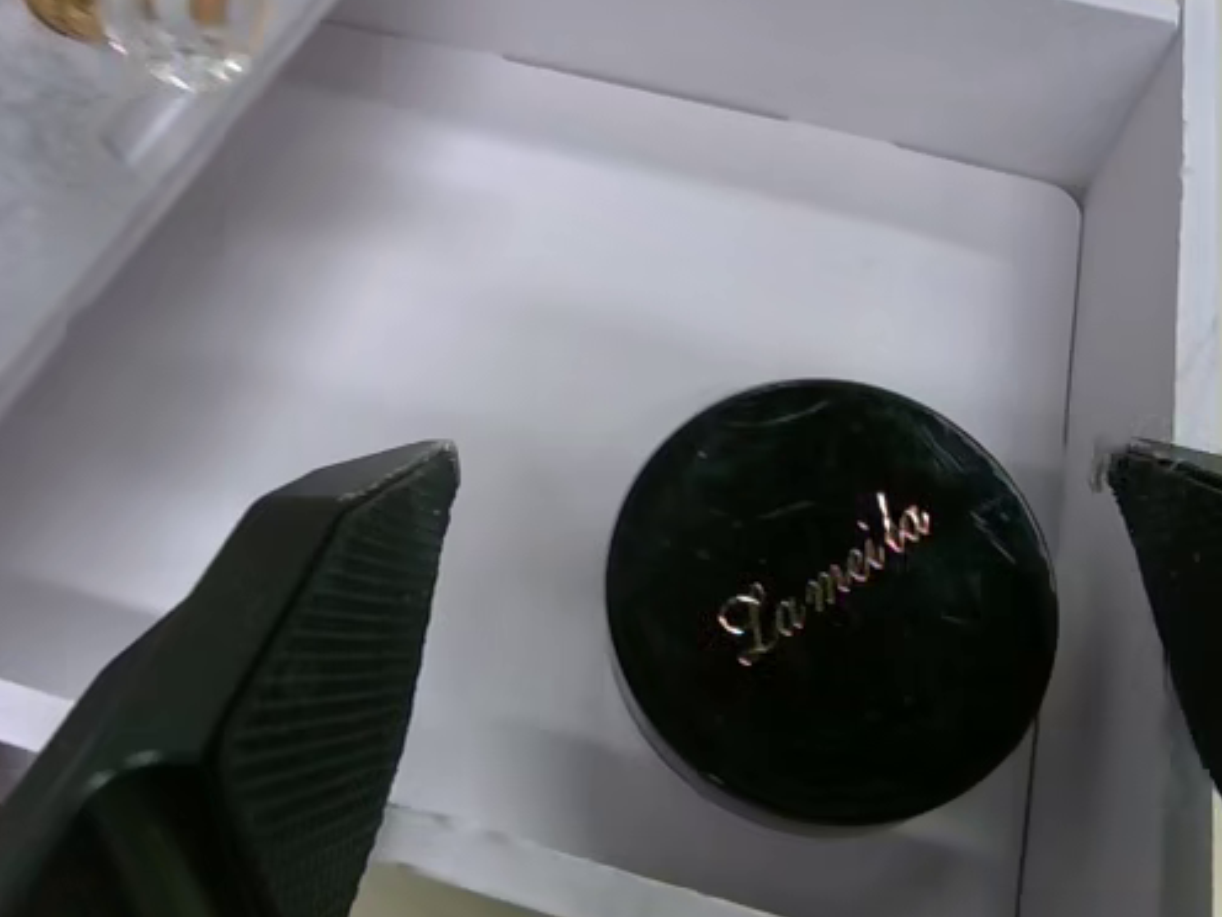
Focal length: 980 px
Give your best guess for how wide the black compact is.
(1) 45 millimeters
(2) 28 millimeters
(1) 45 millimeters
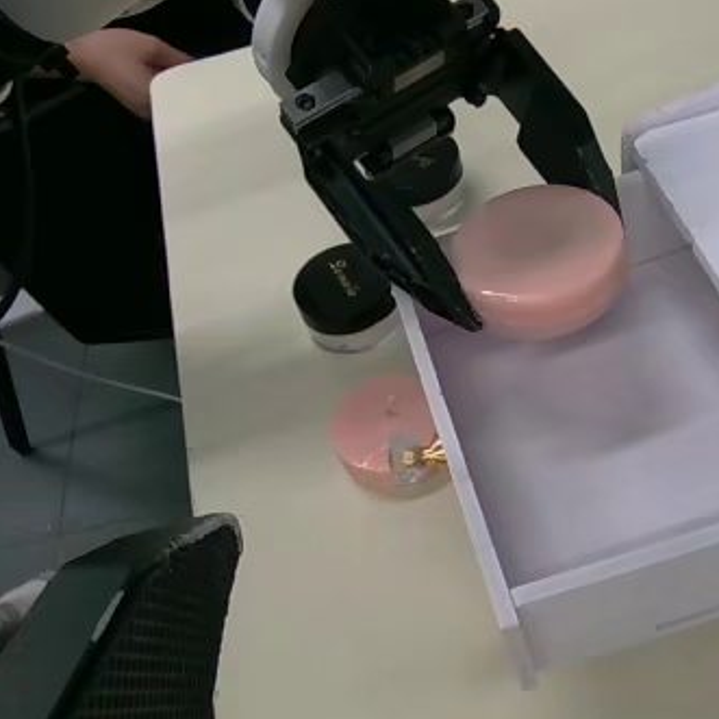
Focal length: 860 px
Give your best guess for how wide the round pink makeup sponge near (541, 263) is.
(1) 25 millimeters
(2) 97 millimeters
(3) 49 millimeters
(3) 49 millimeters
